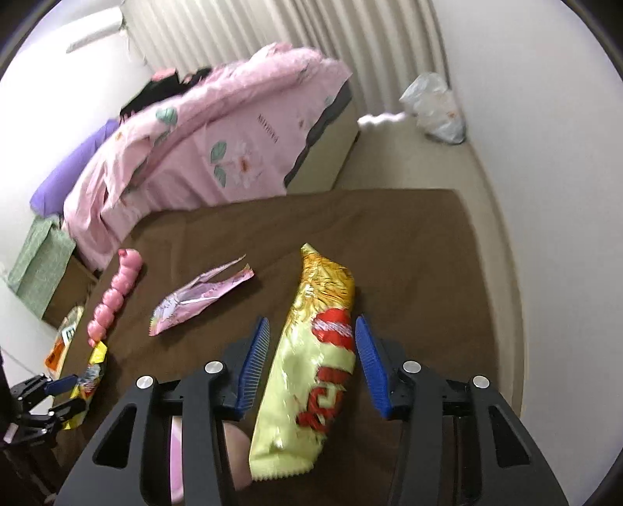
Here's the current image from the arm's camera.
camera to the long yellow-green snack bag near (315,350) distance pls -> 0.13 meters
distance camera the point at (456,306) -> 0.15 meters
Guess how far the point at (161,197) is from the lens. -> 0.37 meters
